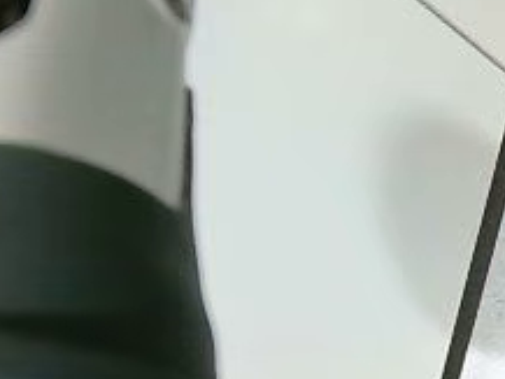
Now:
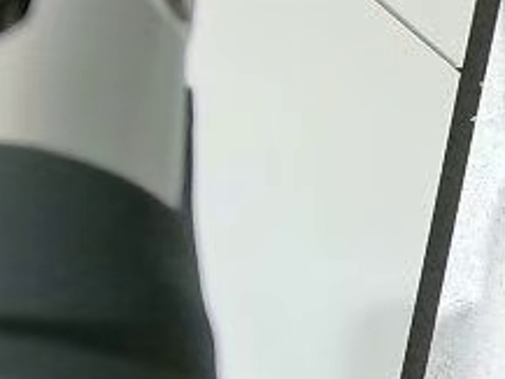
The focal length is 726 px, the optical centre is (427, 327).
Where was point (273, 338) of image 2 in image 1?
[324, 346]
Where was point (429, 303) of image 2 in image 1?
[472, 302]
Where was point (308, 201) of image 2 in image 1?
[363, 217]
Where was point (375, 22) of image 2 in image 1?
[436, 40]
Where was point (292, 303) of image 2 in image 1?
[343, 313]
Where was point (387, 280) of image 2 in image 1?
[431, 285]
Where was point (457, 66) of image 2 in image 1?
out of view
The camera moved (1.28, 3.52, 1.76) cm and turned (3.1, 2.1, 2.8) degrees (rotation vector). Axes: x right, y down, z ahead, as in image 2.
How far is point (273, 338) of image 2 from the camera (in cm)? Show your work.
Same point in image 1: (324, 346)
Lens distortion: small
With the camera's turn undone = (324, 346) rotated by (-3.1, -2.1, -2.8) degrees = (298, 391)
Disparity in y = 391 - 338 = 53 px
Pixels from centre = 391 - 327 = 64 px
Depth = (focal length * move down - pixels from centre * move ahead) / disparity = (726 * 3.52 - 64 * 1.76) / 53 = (2555.52 - 112.64) / 53 = 2442.88 / 53 = 46.1 cm
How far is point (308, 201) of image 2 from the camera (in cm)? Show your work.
Same point in image 1: (363, 217)
Lens distortion: small
With the camera's turn undone = (363, 217) rotated by (-3.1, -2.1, -2.8) degrees = (332, 260)
Disparity in y = 260 - 201 = 59 px
Pixels from centre = 260 - 327 = -67 px
Depth = (focal length * move down - pixels from centre * move ahead) / disparity = (726 * 3.52 - (-67) * 1.76) / 59 = (2555.52 - (-117.92)) / 59 = 2673.44 / 59 = 45.3 cm
